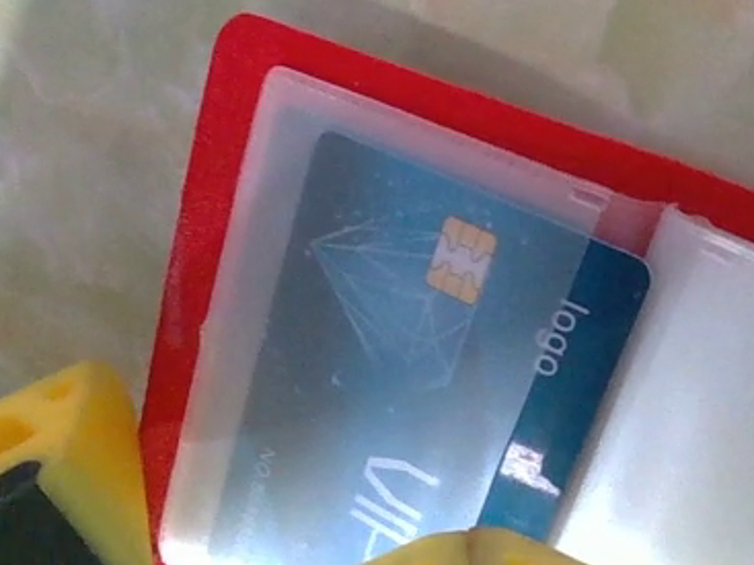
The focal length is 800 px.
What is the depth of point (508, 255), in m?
0.111
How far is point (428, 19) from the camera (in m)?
0.127
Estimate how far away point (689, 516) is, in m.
0.107
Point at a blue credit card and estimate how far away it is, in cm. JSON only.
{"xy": [446, 329], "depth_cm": 11.6}
